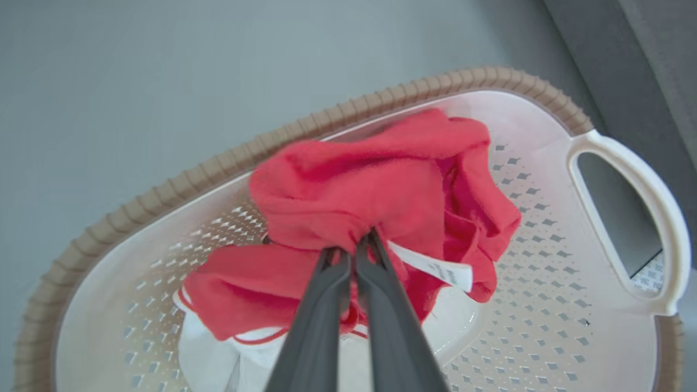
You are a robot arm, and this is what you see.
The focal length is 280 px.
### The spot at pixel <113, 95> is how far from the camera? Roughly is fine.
The camera is separated from the spot at pixel <113, 95> by 0.25 meters.

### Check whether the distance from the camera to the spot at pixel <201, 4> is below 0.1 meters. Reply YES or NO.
NO

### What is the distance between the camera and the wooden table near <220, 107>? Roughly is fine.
I can't answer that: there isn't a wooden table in the photo.

